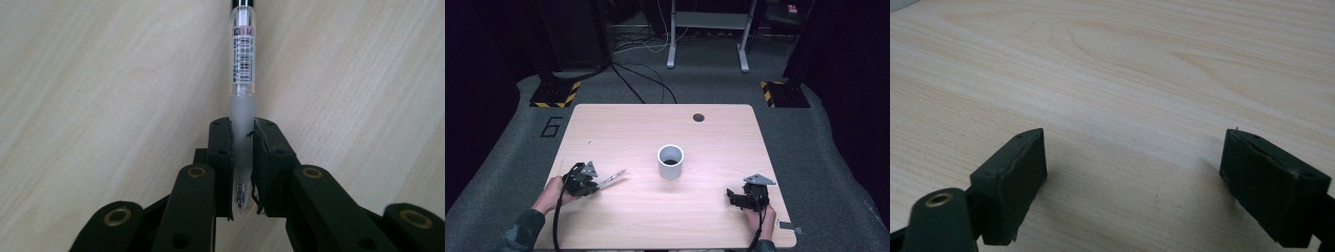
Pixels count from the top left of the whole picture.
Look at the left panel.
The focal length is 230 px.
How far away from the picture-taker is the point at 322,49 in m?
0.118

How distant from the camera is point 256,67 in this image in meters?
0.121

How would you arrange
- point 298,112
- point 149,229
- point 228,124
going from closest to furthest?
point 149,229 → point 228,124 → point 298,112

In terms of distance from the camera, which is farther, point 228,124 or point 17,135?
point 17,135

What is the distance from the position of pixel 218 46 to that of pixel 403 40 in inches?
3.73

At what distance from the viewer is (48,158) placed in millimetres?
127

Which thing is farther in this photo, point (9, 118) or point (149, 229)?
point (9, 118)

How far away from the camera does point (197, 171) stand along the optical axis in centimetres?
7.6

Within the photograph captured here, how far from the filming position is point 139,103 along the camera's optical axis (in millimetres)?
125

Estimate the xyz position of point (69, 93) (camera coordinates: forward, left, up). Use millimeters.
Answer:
(129, 87, 19)

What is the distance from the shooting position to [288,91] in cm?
11.8

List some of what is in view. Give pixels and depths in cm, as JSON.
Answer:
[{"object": "pen", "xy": [242, 100], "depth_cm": 9.3}]

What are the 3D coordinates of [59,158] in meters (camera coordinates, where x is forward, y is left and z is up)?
(0.126, 0.091, -0.018)

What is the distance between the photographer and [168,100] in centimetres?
12.3

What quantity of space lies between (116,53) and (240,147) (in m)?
0.090

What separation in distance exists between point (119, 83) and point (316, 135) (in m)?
0.110

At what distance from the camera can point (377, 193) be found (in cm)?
11.0

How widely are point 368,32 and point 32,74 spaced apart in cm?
18.9
